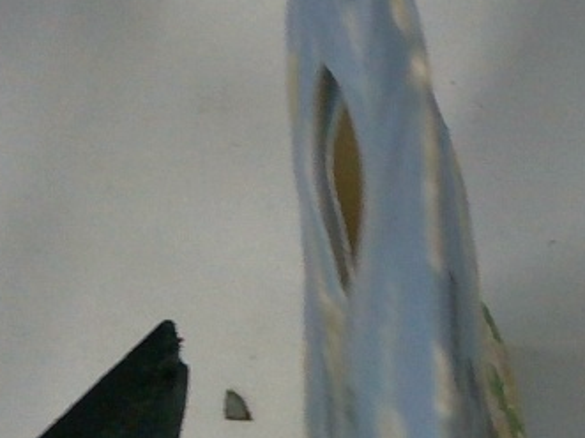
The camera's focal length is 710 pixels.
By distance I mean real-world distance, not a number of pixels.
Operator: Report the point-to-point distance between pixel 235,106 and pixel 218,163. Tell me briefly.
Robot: 0.9 inches or so.
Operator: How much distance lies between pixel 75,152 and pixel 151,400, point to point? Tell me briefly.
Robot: Roughly 7.6 inches.
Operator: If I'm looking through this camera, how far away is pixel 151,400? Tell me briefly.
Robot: 3.4 inches.
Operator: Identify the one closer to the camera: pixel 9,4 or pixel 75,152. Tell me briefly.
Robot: Pixel 75,152 is closer to the camera.
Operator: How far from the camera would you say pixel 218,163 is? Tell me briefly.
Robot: Looks like 9.8 inches.
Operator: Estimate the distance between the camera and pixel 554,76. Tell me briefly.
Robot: Roughly 9.4 inches from the viewpoint.
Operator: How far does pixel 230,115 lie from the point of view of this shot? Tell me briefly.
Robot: About 10.1 inches.
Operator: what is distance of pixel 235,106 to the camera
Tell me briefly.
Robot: Its depth is about 10.1 inches.
